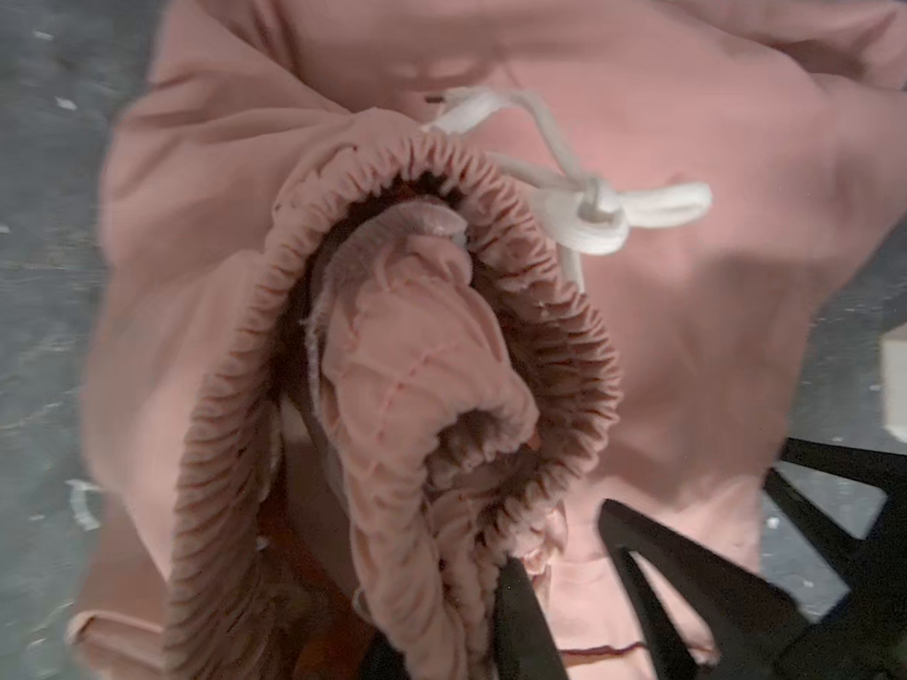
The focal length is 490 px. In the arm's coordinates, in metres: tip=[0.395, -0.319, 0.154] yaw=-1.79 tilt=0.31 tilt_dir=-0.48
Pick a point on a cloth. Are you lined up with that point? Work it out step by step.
Cloth: at (733, 90)
Where the gripper would land: (458, 600)
Error right in the image ≈ 0.122 m
Error up in the image ≈ 0.117 m
Image right, in the arm's axes = (cos(yaw), sin(yaw)) = (cos(-1.79), sin(-1.79)) = (-0.217, -0.976)
Image up, in the arm's axes = (-sin(yaw), cos(yaw)) = (0.976, -0.217)
Move = error right * image right + error up * image up = 0.122 * (-0.217, -0.976) + 0.117 * (0.976, -0.217) = (0.088, -0.144) m
Goal = tip + move = (0.395, -0.319) + (0.088, -0.144) = (0.483, -0.463) m
Length of the move = sqrt(0.088^2 + (-0.144)^2) = 0.169 m
Lined up (within 0.02 m)? 0.169 >= 0.02, so no
